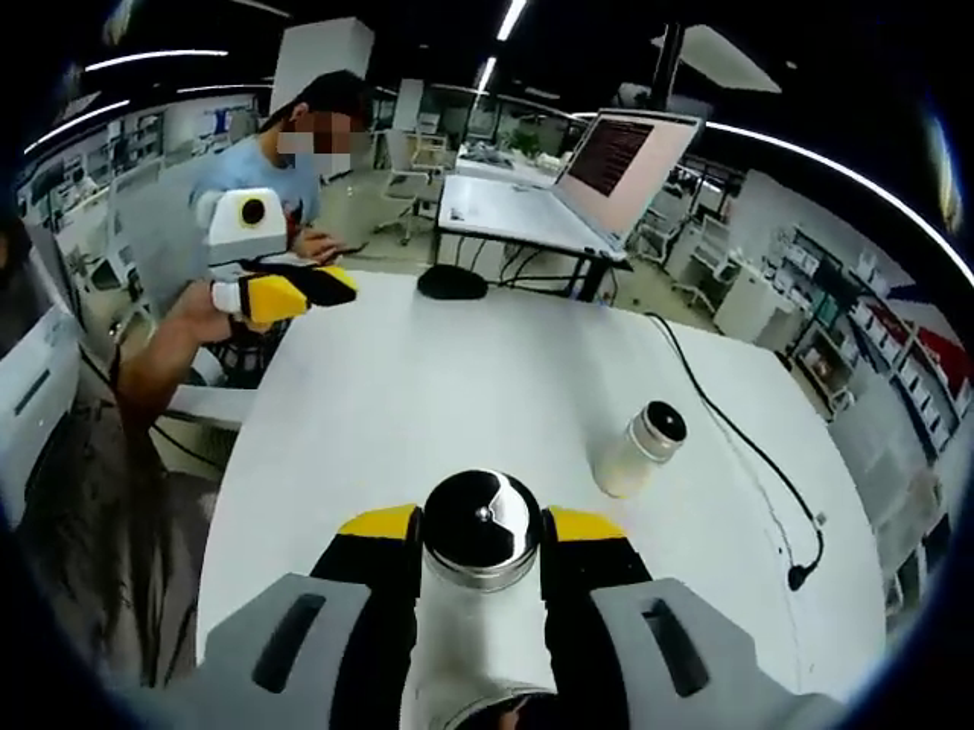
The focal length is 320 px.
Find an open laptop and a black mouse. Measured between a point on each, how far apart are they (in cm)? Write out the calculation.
Open laptop: pixel (624, 160), depth ~ 40.8 cm
Black mouse: pixel (452, 283), depth ~ 44.7 cm
Gap in the image plane ~ 34.8 cm
Depth gap = 44.7 - 40.8 = 3.9 cm
Distance = sqrt(gap in the image plane**2 + depth gap**2) = sqrt(34.8**2 + 3.9**2) = 35.0 cm
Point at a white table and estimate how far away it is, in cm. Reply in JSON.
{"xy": [455, 396], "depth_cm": 31.4}
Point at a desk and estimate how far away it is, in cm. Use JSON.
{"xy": [510, 213], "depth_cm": 44.1}
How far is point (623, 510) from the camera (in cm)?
25.2
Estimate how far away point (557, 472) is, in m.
0.272
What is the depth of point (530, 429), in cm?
30.4
